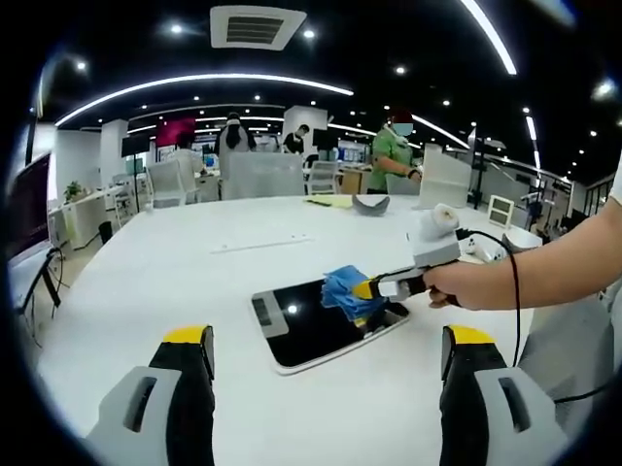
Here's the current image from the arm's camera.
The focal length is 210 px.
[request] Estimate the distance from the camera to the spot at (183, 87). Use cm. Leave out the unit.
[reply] 290.6
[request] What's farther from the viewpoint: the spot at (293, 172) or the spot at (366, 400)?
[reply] spot at (293, 172)
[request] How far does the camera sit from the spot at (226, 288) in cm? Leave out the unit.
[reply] 34.4
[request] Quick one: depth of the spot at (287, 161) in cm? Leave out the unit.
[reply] 115.2
